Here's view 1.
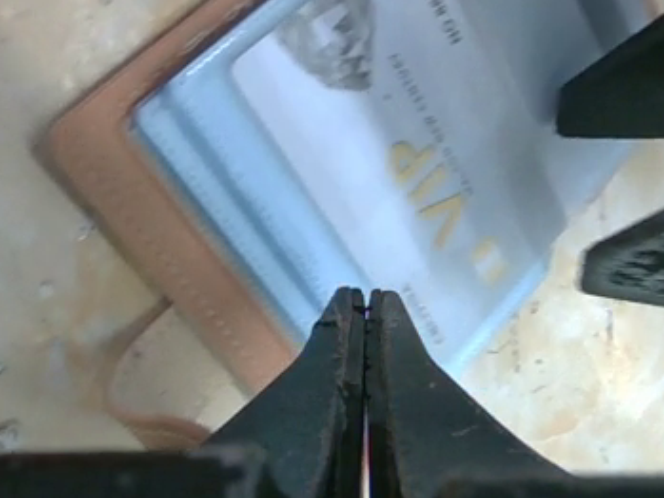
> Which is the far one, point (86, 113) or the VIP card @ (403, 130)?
VIP card @ (403, 130)
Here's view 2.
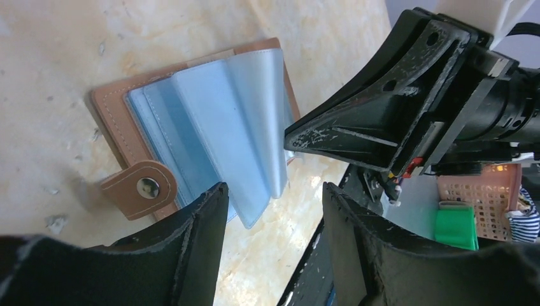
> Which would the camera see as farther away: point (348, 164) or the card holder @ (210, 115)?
point (348, 164)
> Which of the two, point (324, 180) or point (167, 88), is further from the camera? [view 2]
point (324, 180)
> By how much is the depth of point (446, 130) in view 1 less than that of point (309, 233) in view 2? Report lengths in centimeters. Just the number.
7.8
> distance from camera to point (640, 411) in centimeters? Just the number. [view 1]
25.8
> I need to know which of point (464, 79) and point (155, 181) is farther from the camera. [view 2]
point (464, 79)
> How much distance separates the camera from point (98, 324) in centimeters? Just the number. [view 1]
15.7
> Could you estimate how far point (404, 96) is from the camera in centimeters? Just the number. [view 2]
17.8
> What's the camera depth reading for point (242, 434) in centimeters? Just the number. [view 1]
8.6
